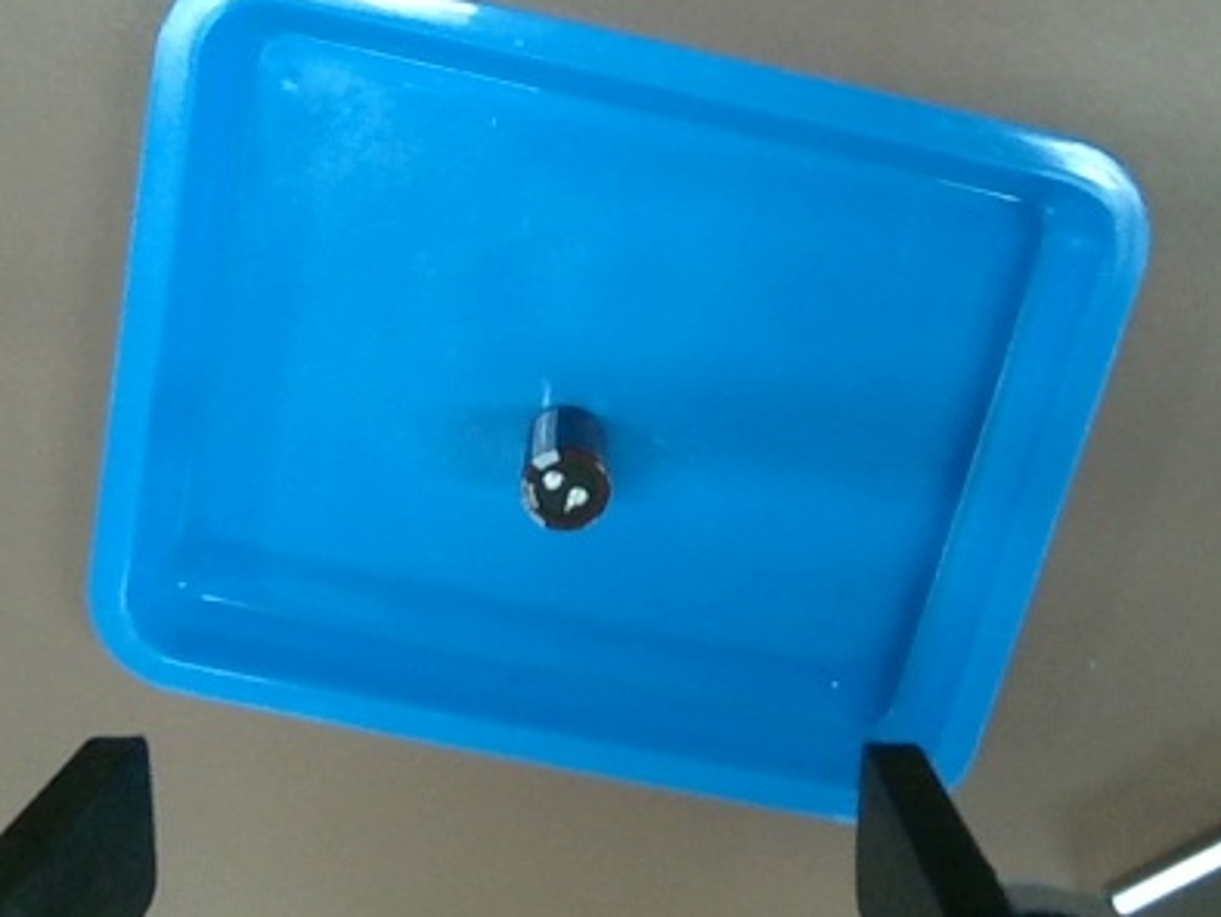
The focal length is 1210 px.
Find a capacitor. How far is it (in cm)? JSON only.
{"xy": [568, 466], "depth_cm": 39.8}
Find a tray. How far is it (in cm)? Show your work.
Position in the image: (295, 94)
Opposite edges: (125, 302), (1060, 508)
Span in pixels = √((1060 - 125)² + (508 - 302)²) = 957 px
Real span ≈ 33.1 cm
Depth = focal length × real span / span in pixels = 1210 × 33.1 / 957 = 41.9 cm
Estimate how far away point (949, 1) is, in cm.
40.9
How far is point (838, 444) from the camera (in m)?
0.449
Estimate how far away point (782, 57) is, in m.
0.413
